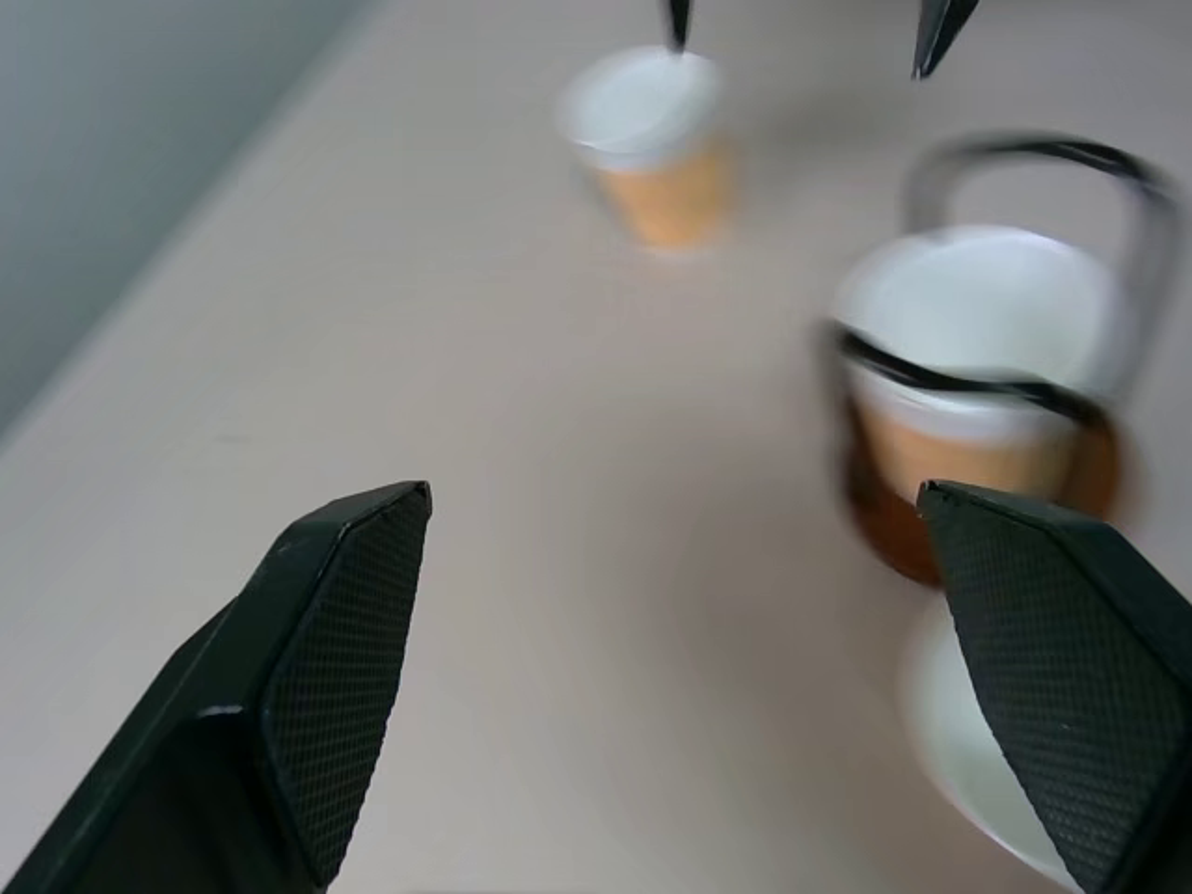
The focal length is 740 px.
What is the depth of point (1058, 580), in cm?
7.3
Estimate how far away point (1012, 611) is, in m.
0.08
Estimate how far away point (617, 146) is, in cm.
34.8
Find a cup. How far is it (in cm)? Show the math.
Position in the image: (663, 129)
Opposite edges: (634, 50), (656, 248)
Size in the image = √((656 − 634)² + (248 − 50)²) = 199 px
Physical size ≈ 9.9 cm
Distance = focal length × physical size ÷ size in the image = 740 × 9.9 ÷ 199 = 36.8 cm
